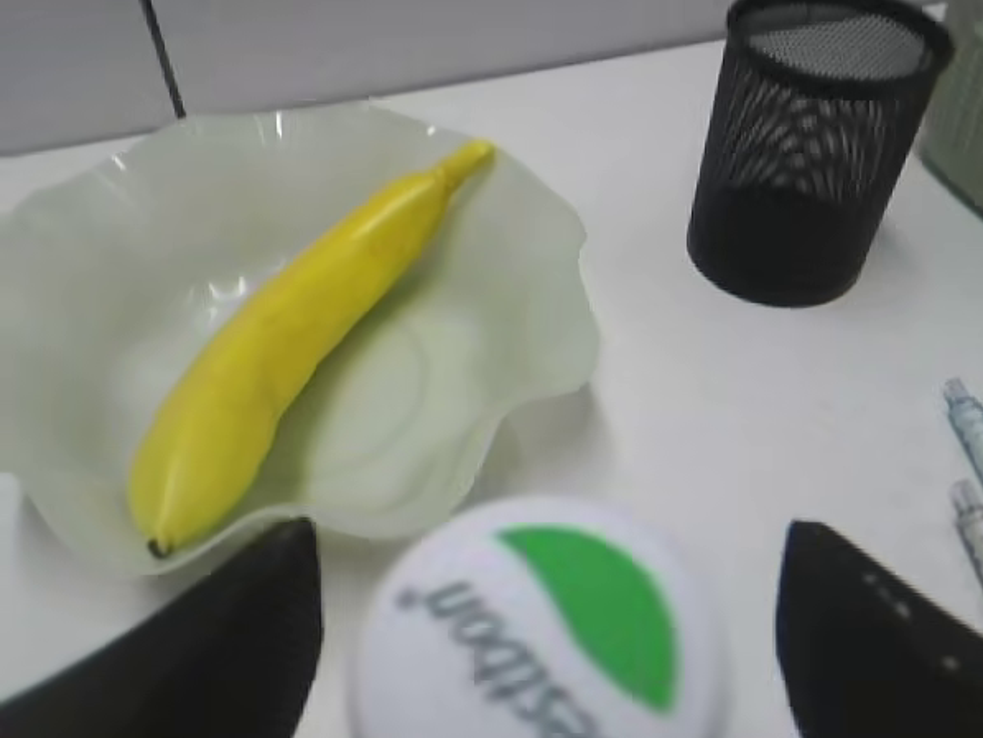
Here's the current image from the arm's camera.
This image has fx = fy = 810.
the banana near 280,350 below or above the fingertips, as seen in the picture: above
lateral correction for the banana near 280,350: left
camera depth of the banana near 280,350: 26.7 cm
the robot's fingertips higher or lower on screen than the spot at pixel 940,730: higher
